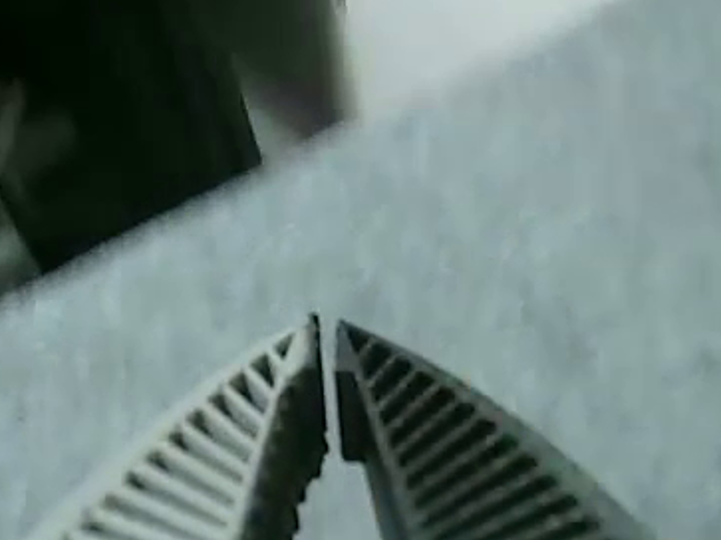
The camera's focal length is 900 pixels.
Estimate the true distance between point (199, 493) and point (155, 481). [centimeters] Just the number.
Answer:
0.5
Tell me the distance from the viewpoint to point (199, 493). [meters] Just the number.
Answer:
0.095
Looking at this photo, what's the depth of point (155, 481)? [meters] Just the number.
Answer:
0.096
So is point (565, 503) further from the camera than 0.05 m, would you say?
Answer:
yes
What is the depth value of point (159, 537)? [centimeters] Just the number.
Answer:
9.0
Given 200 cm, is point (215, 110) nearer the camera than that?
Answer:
yes
